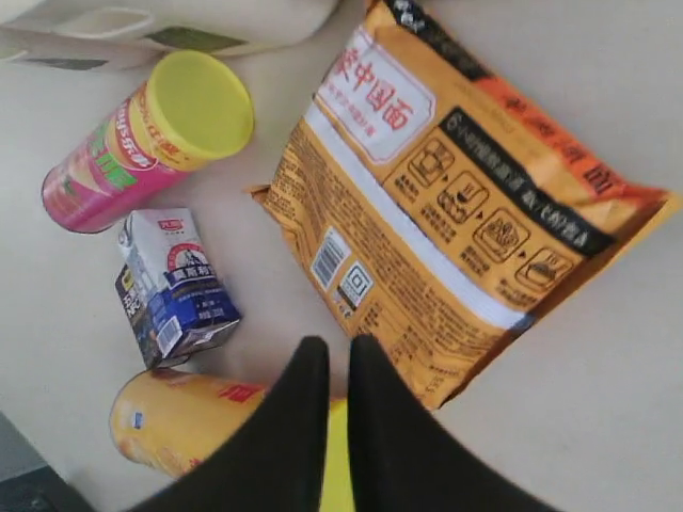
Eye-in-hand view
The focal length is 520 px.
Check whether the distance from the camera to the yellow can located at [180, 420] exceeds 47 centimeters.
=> Nope
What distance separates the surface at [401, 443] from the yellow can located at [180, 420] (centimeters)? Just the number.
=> 27.5
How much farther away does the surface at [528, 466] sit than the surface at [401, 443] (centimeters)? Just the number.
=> 14.7
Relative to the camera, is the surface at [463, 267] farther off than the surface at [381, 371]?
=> Yep
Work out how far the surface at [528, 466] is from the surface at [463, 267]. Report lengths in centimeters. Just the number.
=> 9.8
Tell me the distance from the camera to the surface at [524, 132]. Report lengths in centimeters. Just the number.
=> 18.7
